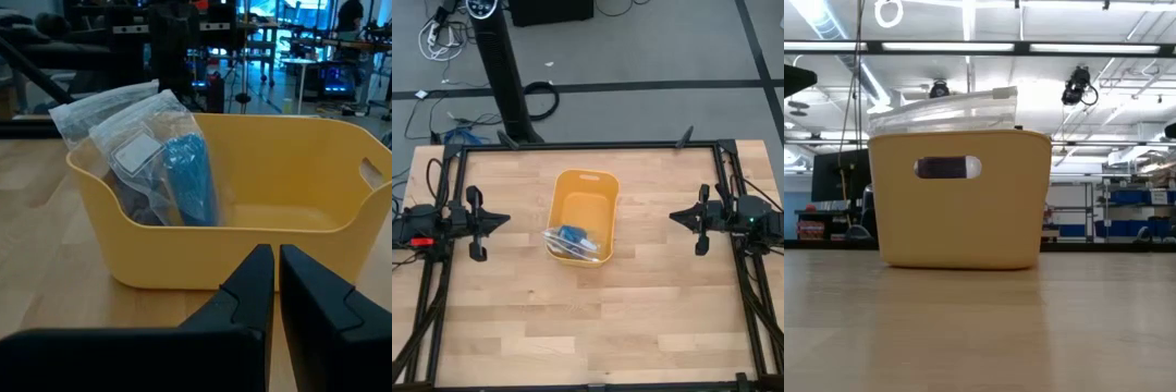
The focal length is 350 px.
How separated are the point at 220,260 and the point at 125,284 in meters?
0.098

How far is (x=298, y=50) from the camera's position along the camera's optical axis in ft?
14.488

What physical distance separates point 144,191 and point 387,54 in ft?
15.520

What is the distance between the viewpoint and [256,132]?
0.410 metres

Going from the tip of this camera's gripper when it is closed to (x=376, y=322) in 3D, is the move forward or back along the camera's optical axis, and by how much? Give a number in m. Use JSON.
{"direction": "back", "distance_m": 0.050}

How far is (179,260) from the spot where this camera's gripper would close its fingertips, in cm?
19.3

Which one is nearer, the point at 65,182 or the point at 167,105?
the point at 167,105

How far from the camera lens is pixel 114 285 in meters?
0.330

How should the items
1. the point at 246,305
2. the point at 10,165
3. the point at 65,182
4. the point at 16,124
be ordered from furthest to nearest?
the point at 16,124, the point at 10,165, the point at 65,182, the point at 246,305

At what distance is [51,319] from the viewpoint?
11.71 inches

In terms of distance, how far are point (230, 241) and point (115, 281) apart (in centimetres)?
12.5

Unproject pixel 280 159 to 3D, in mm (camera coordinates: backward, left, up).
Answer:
(-418, -102, 44)

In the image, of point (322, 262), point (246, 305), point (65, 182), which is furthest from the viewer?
point (65, 182)

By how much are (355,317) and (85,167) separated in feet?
0.890

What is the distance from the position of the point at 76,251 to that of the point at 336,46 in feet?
15.480

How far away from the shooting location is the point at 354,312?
0.198 ft

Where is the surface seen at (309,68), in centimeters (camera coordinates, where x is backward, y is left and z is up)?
(-445.2, -148.4, 166.8)

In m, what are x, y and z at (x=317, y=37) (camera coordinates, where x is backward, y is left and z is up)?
(-4.352, -1.553, 2.029)

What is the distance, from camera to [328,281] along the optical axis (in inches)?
2.95

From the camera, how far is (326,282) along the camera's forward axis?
74 mm

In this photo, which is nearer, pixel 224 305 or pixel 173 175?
pixel 224 305

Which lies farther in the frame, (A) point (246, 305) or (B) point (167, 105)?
(B) point (167, 105)

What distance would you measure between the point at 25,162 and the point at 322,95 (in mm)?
4632

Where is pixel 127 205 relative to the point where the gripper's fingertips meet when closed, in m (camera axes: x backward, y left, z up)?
(-0.213, 0.083, 0.011)

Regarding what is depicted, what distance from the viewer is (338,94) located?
4.547 meters

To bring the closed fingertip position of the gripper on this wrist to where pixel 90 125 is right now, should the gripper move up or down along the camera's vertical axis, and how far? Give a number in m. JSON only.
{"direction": "up", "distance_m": 0.077}

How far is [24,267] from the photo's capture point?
1.174 ft
